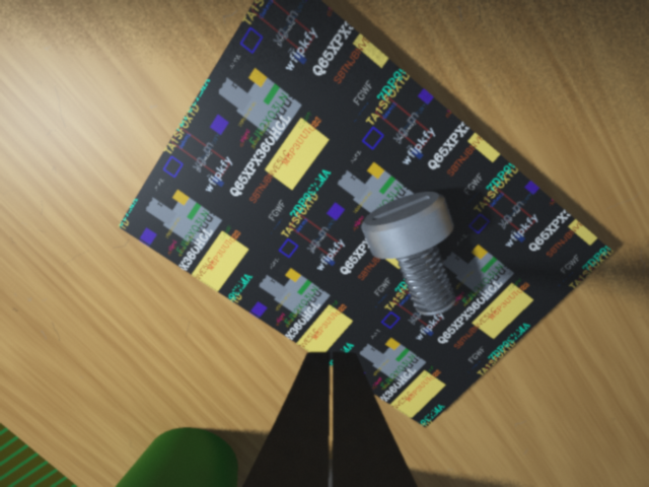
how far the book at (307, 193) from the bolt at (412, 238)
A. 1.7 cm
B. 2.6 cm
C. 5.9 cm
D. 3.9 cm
C. 5.9 cm

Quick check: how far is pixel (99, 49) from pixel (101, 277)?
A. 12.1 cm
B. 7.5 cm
A. 12.1 cm

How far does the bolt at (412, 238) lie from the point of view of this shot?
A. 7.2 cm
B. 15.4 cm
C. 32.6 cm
B. 15.4 cm

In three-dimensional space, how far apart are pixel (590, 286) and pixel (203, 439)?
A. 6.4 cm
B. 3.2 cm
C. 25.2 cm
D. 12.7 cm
C. 25.2 cm

